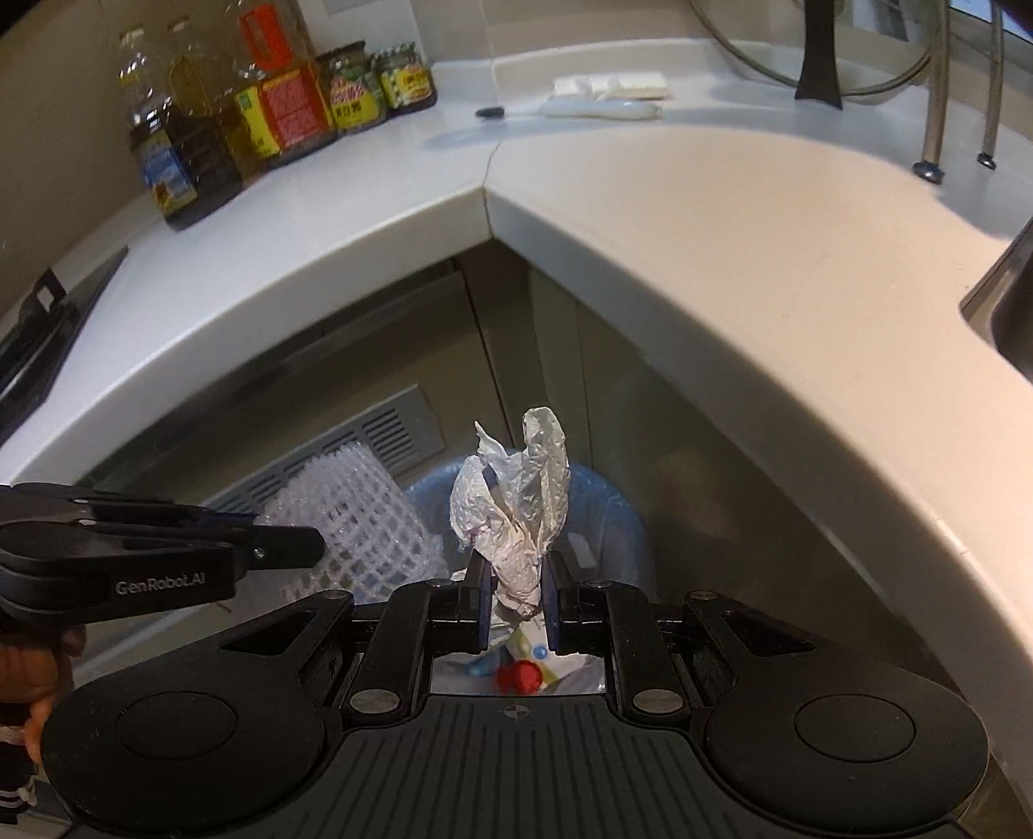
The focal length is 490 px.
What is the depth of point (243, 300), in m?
0.238
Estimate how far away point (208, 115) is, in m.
0.377
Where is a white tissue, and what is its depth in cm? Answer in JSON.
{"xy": [514, 537], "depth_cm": 13.7}
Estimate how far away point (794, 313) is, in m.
0.148
